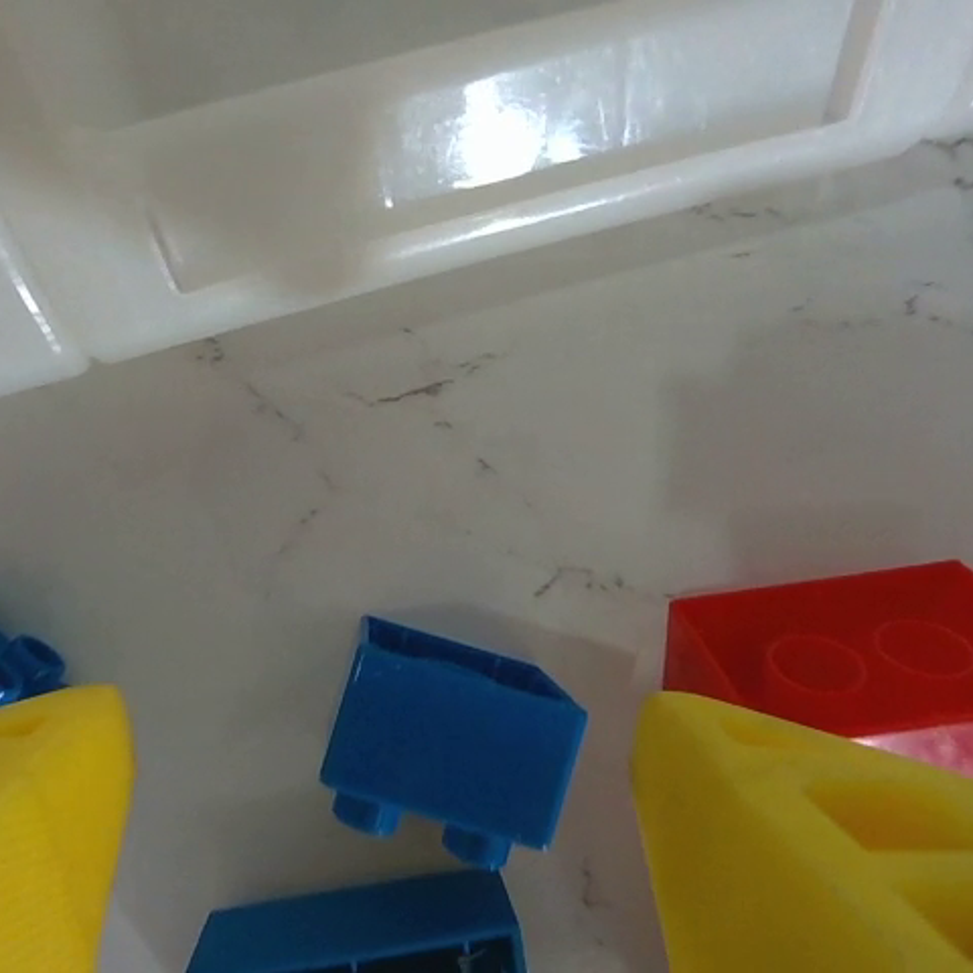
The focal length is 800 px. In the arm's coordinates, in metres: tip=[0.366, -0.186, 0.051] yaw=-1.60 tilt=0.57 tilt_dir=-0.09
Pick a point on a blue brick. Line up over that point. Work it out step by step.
Blue brick: pixel (448, 732)
Spot straight below the gripper: (379, 712)
Error right in the picture ≈ 0.009 m
Error up in the picture ≈ -0.003 m
Picture right, in the arm's axes = (cos(yaw), sin(yaw)) = (cos(-1.60), sin(-1.60)) = (-0.029, -1.000)
Picture up, in the arm's axes = (-sin(yaw), cos(yaw)) = (1.000, -0.029)
Move = error right · picture right + error up · picture up = 0.009 · (-0.029, -1.000) + (-0.003) · (1.000, -0.029) = (-0.003, -0.009) m
Target = tip + move = (0.366, -0.186) + (-0.003, -0.009) = (0.363, -0.195) m
Distance to move = √((-0.003)² + (-0.009)²) = 0.009 m
Lined up already (within 0.02 m)? 0.009 < 0.02, so yes
